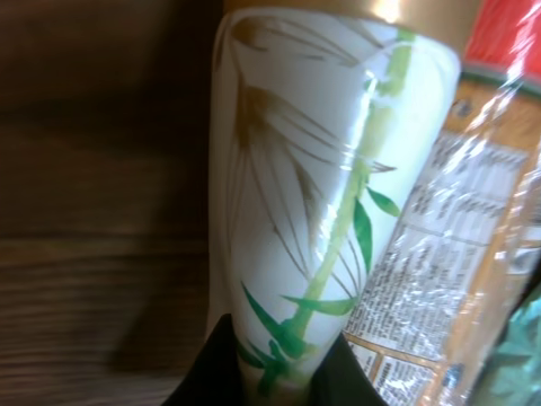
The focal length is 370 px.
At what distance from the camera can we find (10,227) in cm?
13.2

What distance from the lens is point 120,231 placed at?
0.456ft

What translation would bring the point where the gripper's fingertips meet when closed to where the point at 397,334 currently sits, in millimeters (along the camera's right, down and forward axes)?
(47, 14, 37)

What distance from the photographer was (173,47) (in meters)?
0.121

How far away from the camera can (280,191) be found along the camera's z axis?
0.254ft

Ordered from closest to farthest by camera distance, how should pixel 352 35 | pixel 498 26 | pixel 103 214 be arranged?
pixel 352 35
pixel 498 26
pixel 103 214

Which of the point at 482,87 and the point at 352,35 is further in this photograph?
the point at 482,87

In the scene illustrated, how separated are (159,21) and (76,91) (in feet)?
0.118

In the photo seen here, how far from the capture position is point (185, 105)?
0.128 metres

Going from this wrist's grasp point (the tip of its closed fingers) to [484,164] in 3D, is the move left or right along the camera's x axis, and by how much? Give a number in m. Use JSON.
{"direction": "right", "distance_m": 0.073}

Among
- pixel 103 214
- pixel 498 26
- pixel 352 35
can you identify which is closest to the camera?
pixel 352 35

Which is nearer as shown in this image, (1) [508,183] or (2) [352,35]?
(2) [352,35]

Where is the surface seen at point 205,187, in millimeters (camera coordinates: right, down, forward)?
(-25, -6, 141)

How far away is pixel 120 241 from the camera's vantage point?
14.0 centimetres

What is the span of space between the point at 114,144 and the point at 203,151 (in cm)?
3.1

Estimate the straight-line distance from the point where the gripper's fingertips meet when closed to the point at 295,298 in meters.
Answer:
0.025

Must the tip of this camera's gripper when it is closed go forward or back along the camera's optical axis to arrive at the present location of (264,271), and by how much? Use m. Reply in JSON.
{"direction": "back", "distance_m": 0.019}

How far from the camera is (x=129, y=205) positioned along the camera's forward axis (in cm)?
13.6

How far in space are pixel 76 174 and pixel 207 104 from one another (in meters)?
0.053

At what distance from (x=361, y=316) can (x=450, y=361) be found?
0.049 m

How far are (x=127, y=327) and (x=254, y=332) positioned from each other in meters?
0.098

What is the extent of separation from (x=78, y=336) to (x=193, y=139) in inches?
3.76

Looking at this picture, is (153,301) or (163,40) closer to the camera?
(163,40)

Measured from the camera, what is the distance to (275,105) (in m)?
0.077

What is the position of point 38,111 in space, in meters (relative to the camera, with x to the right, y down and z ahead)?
(-0.077, -0.031, 0.121)

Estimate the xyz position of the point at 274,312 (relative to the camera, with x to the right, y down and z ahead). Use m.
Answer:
(0.001, 0.023, 0.075)

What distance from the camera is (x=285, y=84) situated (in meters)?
0.077
